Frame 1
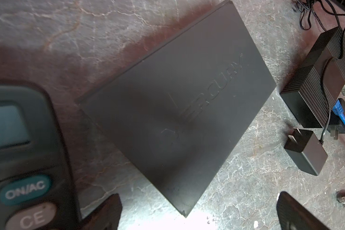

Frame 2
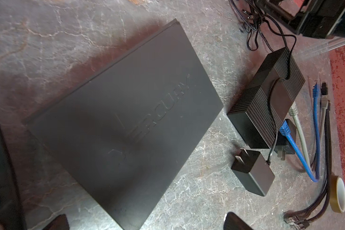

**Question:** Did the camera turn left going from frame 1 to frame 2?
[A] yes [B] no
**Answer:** [B] no

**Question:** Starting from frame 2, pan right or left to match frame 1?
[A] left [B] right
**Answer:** [A] left

